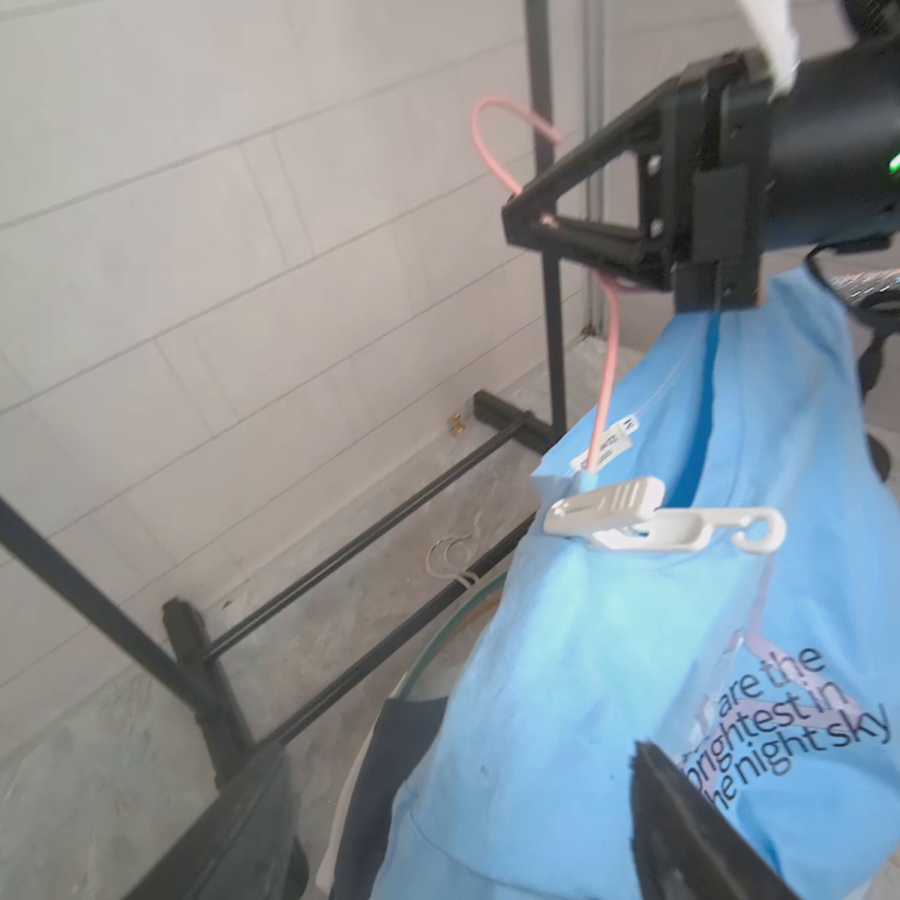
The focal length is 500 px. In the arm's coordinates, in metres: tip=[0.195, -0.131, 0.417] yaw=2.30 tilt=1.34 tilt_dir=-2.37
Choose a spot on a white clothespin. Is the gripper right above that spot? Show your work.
White clothespin: pixel (615, 514)
Going straight down, the gripper lands: below the picture
Error right in the picture ≈ 0.049 m
Error up in the picture ≈ 0.093 m
Picture right, in the arm's axes = (cos(yaw), sin(yaw)) = (cos(2.30), sin(2.30)) = (-0.666, 0.746)
Picture up, in the arm's axes = (-sin(yaw), cos(yaw)) = (-0.746, -0.666)
Move = error right * picture right + error up * picture up = 0.049 * (-0.666, 0.746) + 0.093 * (-0.746, -0.666) = (-0.102, -0.025) m
New position = tip + move = (0.195, -0.131) + (-0.102, -0.025) = (0.093, -0.156) m
Distance to move = sqrt((-0.102)^2 + (-0.025)^2) = 0.105 m
Lined up (within 0.02 m)? 0.105 >= 0.02, so no
